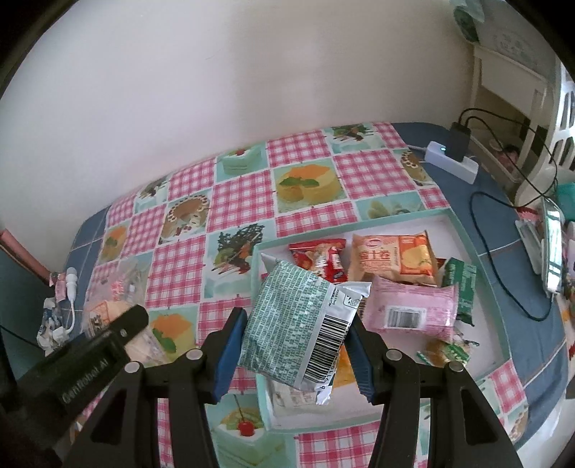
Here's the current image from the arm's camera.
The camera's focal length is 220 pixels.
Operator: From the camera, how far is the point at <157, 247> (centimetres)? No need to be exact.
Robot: 38
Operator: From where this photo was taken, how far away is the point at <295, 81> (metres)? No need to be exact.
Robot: 0.37
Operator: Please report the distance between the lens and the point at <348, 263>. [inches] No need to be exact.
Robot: 11
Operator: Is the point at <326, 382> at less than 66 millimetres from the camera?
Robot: no
